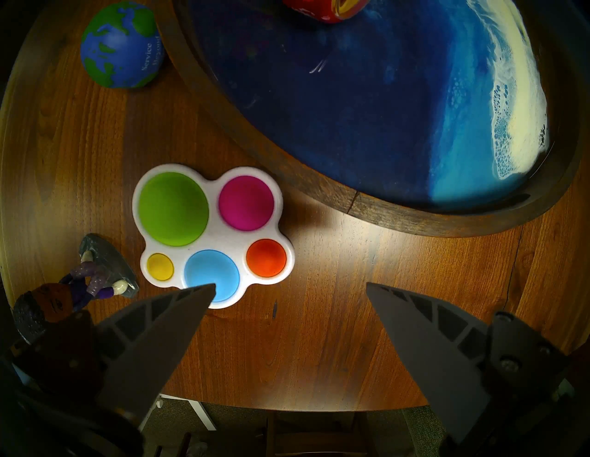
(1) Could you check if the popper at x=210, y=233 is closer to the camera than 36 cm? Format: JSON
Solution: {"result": true}
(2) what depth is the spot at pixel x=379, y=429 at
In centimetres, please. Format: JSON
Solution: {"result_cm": 120.9}
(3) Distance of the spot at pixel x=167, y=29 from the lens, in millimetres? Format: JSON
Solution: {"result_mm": 113}
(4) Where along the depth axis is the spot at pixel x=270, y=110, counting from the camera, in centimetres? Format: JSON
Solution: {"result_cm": 15.6}
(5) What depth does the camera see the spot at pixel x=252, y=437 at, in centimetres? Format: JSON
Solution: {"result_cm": 121.6}
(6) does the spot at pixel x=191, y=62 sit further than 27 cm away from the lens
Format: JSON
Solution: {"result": false}
